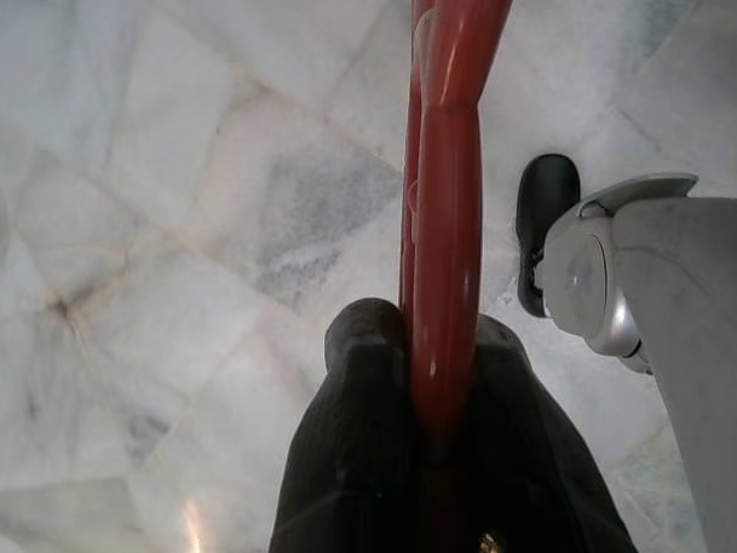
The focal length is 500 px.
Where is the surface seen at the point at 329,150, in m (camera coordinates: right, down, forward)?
(-0.050, -0.163, 0.637)

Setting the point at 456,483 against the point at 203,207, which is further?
the point at 203,207

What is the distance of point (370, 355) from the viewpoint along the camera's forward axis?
0.229ft

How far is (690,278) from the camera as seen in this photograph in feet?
0.590

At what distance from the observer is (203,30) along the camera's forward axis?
0.633 meters

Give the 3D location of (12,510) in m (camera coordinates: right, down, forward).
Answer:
(-0.697, 0.457, 0.961)

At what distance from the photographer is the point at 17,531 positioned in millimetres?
974

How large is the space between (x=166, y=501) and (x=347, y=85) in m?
0.770

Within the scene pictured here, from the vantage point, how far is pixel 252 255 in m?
0.696

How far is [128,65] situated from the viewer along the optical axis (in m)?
0.666

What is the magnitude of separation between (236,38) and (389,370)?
666 millimetres

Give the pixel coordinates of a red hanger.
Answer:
(450,203)

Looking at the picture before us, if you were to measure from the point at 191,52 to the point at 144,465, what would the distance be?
2.243ft

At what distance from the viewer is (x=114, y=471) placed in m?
0.881

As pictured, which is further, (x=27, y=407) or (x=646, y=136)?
(x=27, y=407)

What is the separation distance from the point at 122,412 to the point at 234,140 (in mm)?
511

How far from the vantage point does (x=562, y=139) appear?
582 millimetres

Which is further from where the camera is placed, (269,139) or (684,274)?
(269,139)
